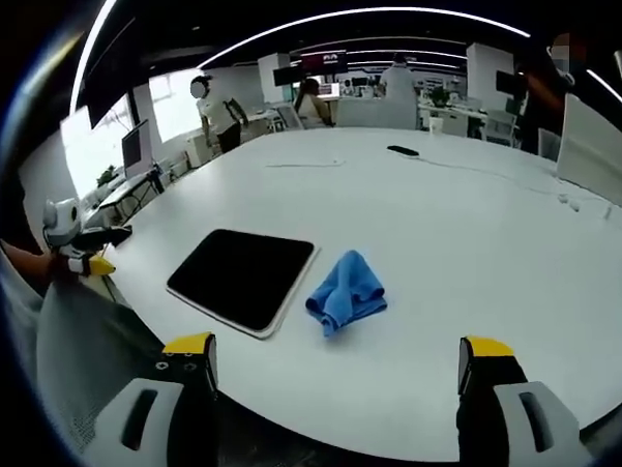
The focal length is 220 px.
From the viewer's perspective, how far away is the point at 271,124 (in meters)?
3.33

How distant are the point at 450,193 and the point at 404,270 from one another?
26.2 centimetres

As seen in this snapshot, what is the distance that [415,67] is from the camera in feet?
9.11

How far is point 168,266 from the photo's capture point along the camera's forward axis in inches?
13.66

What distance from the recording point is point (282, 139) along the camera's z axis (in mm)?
1046

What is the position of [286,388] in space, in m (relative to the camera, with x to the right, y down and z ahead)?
(-0.026, 0.147, 0.168)

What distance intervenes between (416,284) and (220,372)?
0.25m

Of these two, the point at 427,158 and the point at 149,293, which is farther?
the point at 427,158

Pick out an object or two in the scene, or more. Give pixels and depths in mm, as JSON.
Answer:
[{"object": "big white oval table", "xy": [480, 249], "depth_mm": 254}, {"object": "crumpled blue cleaning cloth", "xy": [346, 292], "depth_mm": 224}]

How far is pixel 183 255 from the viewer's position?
1.204ft

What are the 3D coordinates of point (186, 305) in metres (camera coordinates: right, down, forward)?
(-0.182, 0.103, 0.267)

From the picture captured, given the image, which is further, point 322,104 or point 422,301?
point 322,104

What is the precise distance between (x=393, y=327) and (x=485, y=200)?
1.212 ft

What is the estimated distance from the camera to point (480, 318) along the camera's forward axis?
0.17m

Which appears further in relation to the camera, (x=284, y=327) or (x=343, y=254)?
(x=343, y=254)

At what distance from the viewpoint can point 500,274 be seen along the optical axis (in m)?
0.21

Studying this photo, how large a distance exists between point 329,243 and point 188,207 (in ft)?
1.47

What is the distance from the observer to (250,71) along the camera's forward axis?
158.63 inches
